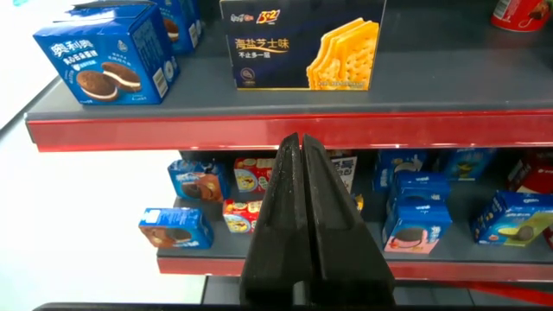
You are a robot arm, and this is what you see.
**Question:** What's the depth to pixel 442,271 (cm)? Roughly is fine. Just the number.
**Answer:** 61

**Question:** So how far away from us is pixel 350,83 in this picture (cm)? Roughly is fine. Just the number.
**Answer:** 25

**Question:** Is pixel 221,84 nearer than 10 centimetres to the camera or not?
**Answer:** no

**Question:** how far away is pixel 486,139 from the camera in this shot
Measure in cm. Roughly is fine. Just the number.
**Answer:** 24

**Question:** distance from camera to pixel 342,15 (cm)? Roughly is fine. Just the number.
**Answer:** 21

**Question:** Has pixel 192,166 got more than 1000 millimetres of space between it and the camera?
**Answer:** no

